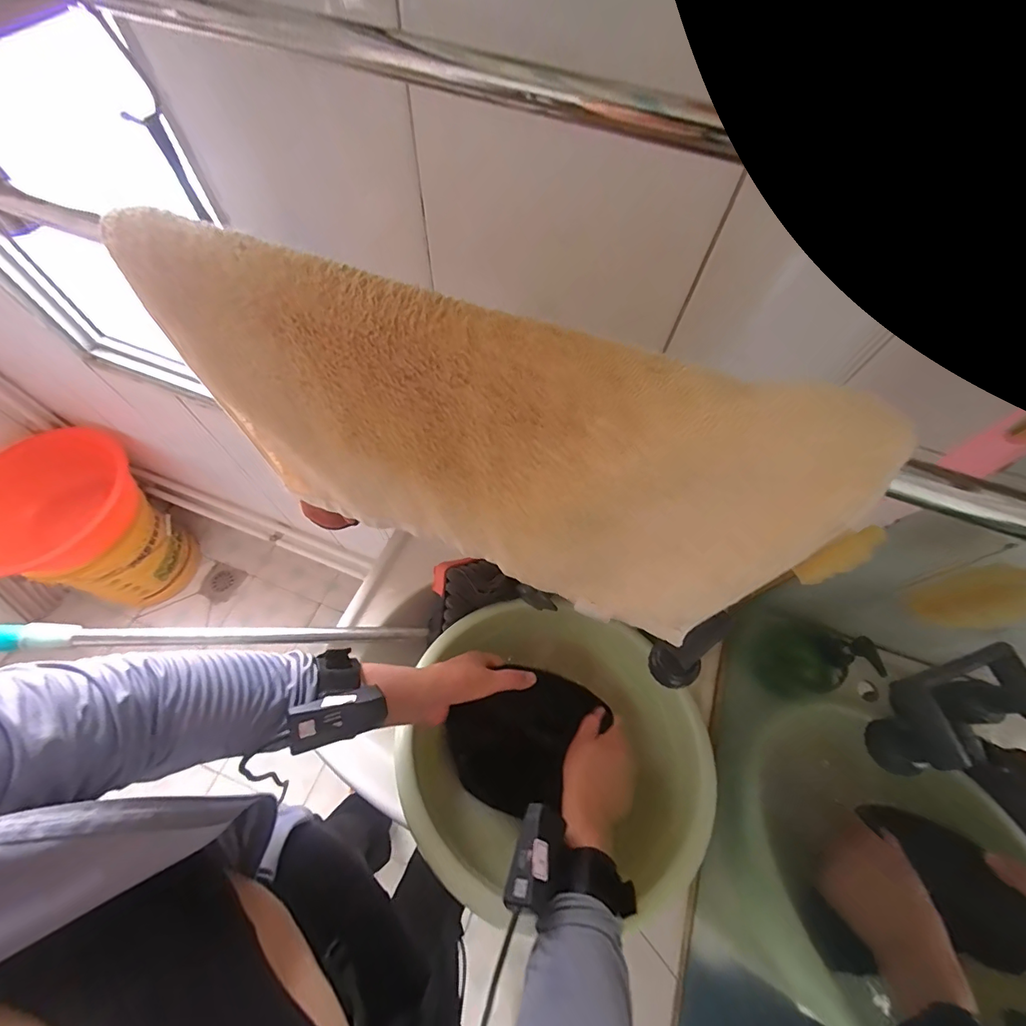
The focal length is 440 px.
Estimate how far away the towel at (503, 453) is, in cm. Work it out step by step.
Opposite edges: (105, 239), (911, 454)
True size ≈ 48.9 cm
Apparent size = √((911 − 105)² + (454 − 239)²) = 834 px
Distance = focal length × true size ÷ apparent size = 440 × 48.9 ÷ 834 = 25.8 cm
